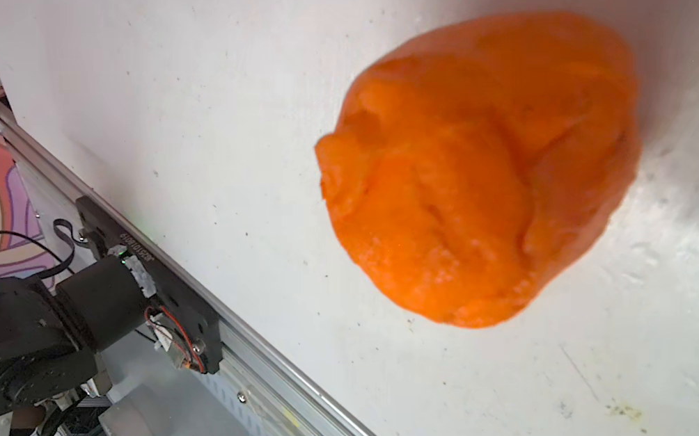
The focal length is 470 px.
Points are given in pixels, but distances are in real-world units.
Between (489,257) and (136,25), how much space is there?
232 millimetres

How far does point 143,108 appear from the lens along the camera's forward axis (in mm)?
276

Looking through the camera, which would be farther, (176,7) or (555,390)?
(176,7)

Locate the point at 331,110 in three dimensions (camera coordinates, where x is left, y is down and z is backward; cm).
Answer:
(0.8, -3.8, -17.9)

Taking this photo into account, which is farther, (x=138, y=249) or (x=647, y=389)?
(x=138, y=249)

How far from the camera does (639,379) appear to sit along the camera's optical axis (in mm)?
146

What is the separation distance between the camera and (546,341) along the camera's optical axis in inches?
6.36

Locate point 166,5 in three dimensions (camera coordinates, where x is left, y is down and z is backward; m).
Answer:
(0.088, -0.094, -0.219)

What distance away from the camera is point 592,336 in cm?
15.0

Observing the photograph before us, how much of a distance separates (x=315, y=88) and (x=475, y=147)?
107 millimetres

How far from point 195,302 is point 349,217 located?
0.882ft

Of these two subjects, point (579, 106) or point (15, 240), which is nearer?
point (579, 106)

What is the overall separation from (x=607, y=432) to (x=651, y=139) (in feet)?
0.31

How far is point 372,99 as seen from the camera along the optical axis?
95mm

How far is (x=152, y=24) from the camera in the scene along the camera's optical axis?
23.2 centimetres

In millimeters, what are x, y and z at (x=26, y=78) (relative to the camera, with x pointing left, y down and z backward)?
(288, -116, -396)

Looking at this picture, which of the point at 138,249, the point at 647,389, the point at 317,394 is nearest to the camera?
the point at 647,389

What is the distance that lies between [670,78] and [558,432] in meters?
0.12

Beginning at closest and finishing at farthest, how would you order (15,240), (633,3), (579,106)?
1. (579,106)
2. (633,3)
3. (15,240)

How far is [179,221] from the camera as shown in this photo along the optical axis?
0.31 m

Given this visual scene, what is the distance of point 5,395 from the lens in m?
0.29

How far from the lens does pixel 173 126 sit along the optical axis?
261 millimetres

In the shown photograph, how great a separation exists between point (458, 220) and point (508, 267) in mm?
12
